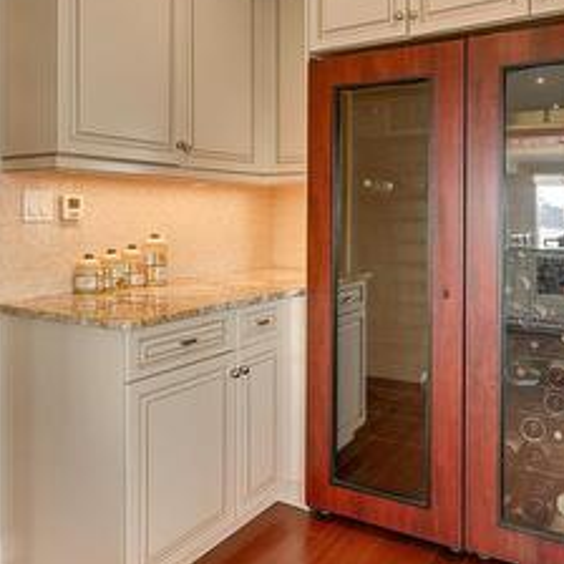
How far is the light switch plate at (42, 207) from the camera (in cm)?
226.4
